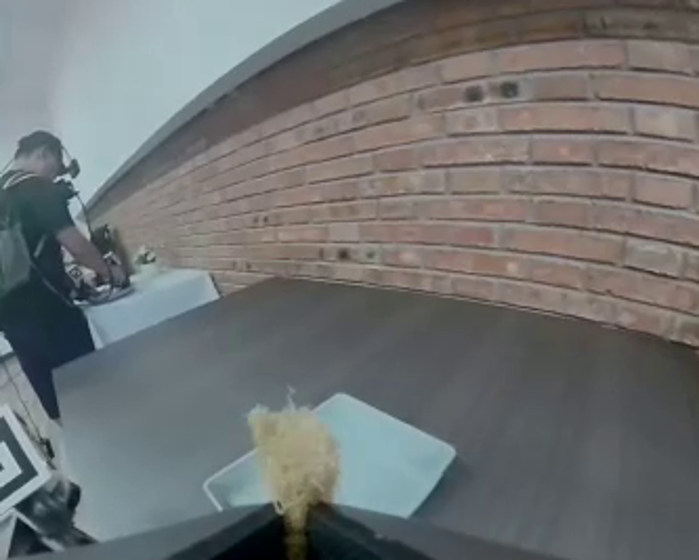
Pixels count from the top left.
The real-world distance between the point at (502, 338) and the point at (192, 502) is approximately 55.0 cm.
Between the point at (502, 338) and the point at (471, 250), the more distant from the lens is the point at (471, 250).
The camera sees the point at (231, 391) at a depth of 45.9 cm.
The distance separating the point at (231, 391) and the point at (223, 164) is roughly 100.1 cm.
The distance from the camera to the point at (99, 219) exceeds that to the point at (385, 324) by 202.1 cm.
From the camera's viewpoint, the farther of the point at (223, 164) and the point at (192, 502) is the point at (223, 164).
